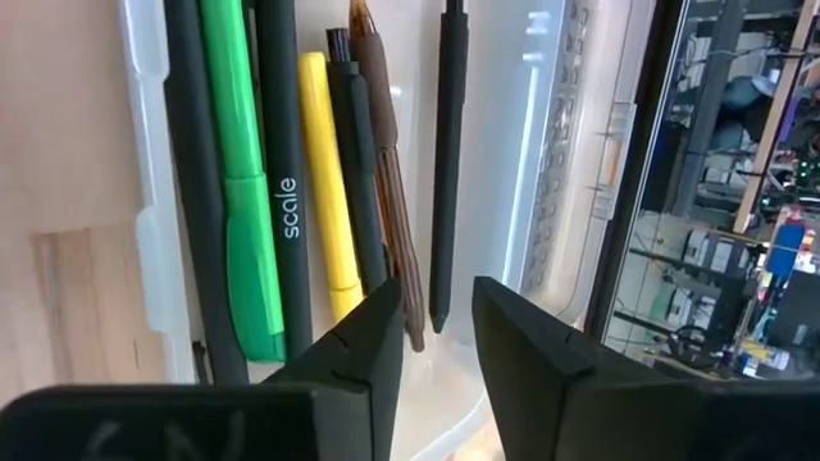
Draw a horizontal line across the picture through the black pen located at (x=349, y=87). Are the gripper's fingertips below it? Yes.
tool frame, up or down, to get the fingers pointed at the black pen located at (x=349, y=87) You'd move up.
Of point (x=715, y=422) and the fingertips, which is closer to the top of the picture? The fingertips are nearer the top of the picture than point (x=715, y=422).
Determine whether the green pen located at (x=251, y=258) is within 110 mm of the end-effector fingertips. Yes
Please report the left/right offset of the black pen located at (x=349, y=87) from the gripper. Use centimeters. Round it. Maybe 3 cm to the left.
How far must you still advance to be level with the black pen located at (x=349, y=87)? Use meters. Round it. 0.04 m along the approach axis.
